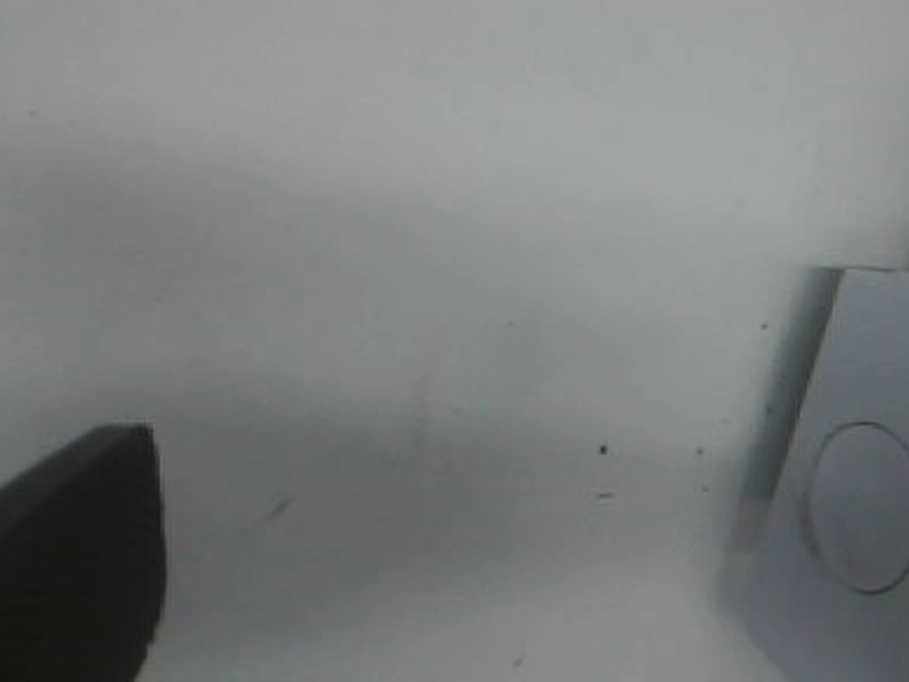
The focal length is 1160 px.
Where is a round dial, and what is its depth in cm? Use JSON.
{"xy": [870, 506], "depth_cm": 25.7}
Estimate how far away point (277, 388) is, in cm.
24.0
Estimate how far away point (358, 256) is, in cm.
24.0
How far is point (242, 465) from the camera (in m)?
0.241
